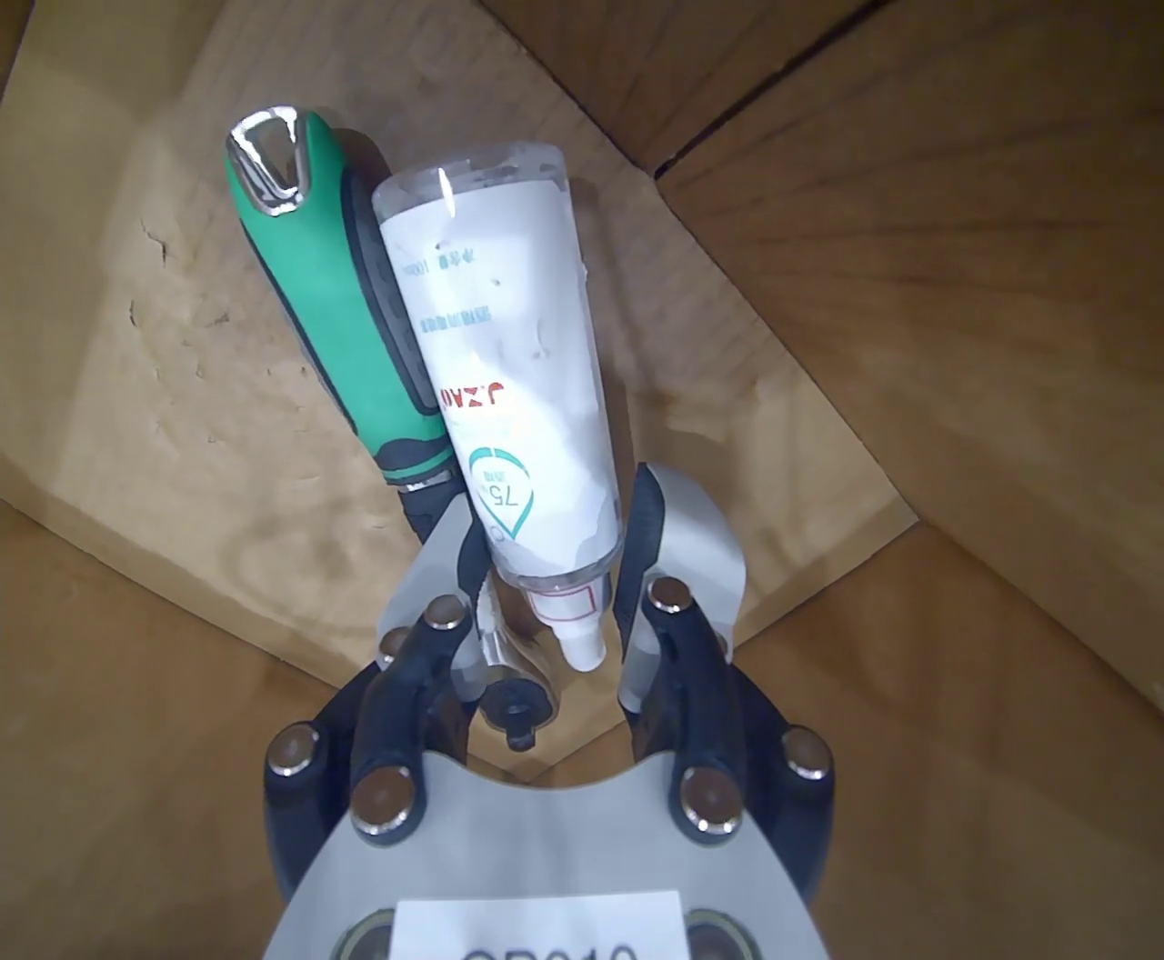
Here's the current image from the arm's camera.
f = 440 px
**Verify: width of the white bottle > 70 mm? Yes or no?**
no

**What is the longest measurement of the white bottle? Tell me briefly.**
The object referred to as the white bottle is roughly 128 mm long.

